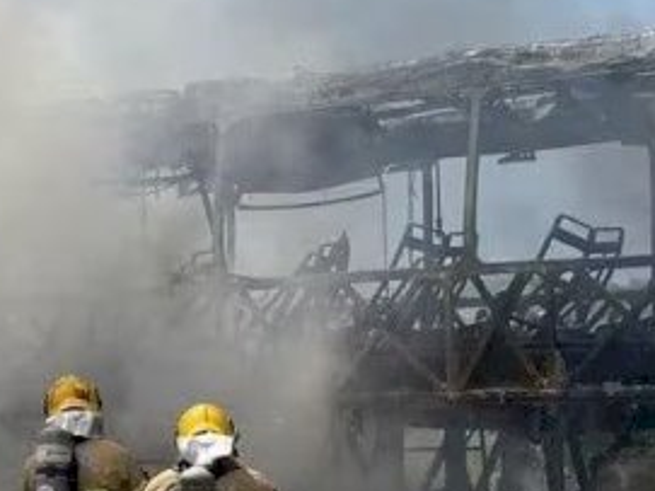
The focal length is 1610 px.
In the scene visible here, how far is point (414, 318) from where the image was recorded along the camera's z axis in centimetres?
1105

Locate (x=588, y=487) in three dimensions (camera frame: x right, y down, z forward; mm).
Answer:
(1693, 1565, 10368)

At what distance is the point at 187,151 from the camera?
1242cm

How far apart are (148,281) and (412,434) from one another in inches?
91.4

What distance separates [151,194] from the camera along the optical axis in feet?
42.9

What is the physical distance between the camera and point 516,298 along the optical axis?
34.7ft

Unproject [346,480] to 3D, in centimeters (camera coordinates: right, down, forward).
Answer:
(13, 162, 1105)

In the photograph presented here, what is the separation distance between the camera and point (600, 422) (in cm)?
1052

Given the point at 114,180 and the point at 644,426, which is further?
the point at 114,180

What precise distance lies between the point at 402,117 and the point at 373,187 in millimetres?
1408

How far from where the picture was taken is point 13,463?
480 inches

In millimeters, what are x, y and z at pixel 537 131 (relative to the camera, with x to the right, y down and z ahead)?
(1586, -851, 12270)

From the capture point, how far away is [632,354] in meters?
10.5

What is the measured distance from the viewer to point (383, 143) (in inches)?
495

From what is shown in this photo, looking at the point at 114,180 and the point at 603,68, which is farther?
the point at 114,180

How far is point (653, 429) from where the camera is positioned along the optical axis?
1048cm

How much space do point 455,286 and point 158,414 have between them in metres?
2.40

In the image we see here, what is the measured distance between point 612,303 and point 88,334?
3960 millimetres

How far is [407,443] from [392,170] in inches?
99.7

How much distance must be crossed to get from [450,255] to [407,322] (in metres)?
0.58
